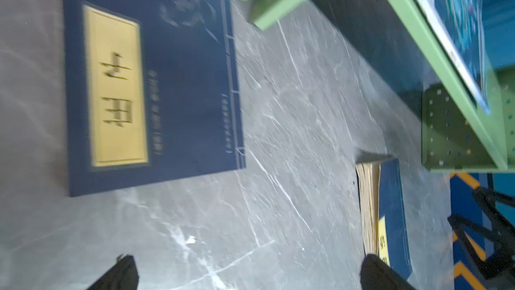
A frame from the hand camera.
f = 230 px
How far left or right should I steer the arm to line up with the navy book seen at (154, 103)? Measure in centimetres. 6.7 cm left
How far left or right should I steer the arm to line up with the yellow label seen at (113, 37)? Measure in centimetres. 8.7 cm left
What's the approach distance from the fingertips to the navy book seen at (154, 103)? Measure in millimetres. 96 mm
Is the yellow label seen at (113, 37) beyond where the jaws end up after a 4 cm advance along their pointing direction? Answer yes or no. yes
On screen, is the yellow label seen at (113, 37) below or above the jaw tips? above
